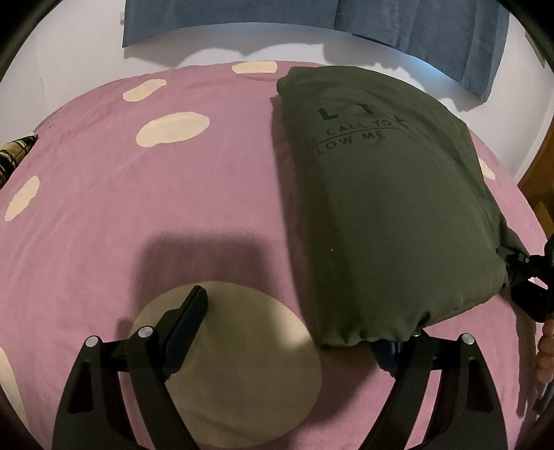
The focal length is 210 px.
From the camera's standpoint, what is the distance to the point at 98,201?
0.147 meters

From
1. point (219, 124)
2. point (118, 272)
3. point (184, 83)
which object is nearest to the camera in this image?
point (118, 272)

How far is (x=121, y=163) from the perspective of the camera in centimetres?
18.0

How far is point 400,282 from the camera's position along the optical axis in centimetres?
7.3

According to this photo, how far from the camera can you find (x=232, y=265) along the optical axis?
0.127m

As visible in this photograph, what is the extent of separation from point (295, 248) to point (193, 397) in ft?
0.366

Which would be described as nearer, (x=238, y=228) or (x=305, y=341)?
(x=305, y=341)

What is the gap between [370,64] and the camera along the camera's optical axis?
0.549 meters

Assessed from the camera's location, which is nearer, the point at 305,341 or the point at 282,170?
the point at 305,341

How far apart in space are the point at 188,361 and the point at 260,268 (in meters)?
0.071

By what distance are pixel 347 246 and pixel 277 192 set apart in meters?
0.087

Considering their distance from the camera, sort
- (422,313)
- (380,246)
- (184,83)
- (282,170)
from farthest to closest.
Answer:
(184,83) > (282,170) > (380,246) > (422,313)

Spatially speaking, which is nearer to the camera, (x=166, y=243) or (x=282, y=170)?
(x=166, y=243)

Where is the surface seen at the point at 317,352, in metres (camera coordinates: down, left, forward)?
(0.068, -0.021, 0.102)

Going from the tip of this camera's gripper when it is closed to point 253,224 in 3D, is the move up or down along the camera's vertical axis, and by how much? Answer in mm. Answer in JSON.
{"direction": "up", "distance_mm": 38}

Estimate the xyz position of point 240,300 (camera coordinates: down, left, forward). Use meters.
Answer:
(0.040, 0.022, 0.113)

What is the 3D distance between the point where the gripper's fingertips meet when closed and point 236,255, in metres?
0.033

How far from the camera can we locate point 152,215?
0.143 metres

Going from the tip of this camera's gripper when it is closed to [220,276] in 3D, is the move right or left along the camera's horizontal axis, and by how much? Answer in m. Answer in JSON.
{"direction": "left", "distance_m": 0.035}

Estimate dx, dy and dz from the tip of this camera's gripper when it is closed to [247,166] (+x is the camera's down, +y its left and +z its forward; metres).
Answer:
(-0.091, 0.028, 0.053)

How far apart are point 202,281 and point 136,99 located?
400 millimetres

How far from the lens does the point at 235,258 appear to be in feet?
0.426

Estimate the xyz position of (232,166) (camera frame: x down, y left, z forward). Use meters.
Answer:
(-0.057, 0.042, 0.182)

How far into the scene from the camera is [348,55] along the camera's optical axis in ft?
1.742

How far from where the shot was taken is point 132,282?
11.2 cm

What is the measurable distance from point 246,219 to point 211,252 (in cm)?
3.5

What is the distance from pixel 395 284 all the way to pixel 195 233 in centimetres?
12.4
